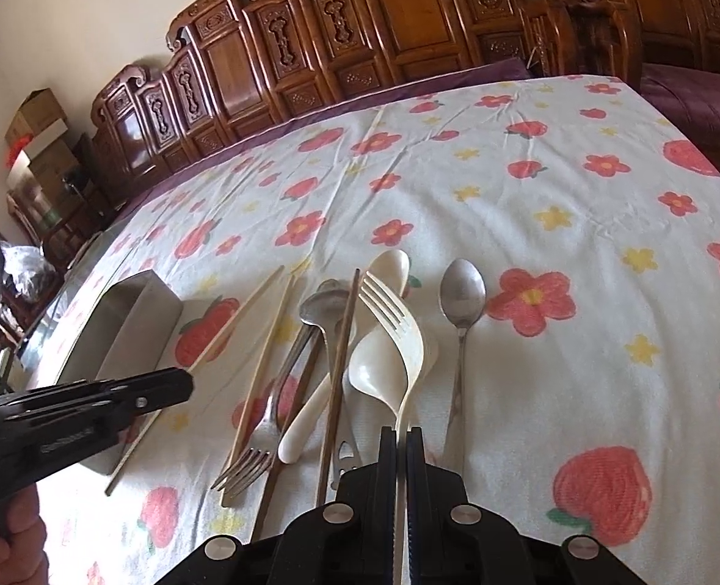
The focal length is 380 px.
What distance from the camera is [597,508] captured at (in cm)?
12.0

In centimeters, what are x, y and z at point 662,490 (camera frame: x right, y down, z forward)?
(13.5, 8.4, 11.0)

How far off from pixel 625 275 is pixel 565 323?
0.193 ft

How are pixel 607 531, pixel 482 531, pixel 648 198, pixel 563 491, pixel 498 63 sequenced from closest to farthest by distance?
pixel 482 531 < pixel 607 531 < pixel 563 491 < pixel 648 198 < pixel 498 63

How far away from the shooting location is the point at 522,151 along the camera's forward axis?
1.115ft

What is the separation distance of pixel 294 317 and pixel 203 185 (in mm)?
538

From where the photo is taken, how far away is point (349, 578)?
0.059m

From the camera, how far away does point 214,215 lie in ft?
1.740

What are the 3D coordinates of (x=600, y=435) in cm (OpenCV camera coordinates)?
(11.4, 6.5, 14.2)

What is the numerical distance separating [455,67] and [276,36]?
643mm

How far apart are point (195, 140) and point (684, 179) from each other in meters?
1.688

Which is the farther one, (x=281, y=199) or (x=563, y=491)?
(x=281, y=199)

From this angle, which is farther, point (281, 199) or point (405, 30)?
point (405, 30)

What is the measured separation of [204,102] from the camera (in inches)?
52.78

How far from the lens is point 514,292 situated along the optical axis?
0.222 meters

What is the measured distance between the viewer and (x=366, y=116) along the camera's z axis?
0.578 meters

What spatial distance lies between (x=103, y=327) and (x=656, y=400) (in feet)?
1.708

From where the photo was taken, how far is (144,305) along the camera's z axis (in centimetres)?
32.5

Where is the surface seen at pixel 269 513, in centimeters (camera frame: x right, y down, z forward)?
(-5.5, 12.2, 18.2)

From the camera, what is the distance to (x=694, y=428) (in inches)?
4.70

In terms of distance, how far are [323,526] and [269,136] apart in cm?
129.3

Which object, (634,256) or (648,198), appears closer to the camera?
(634,256)

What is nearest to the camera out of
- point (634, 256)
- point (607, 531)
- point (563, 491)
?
point (607, 531)
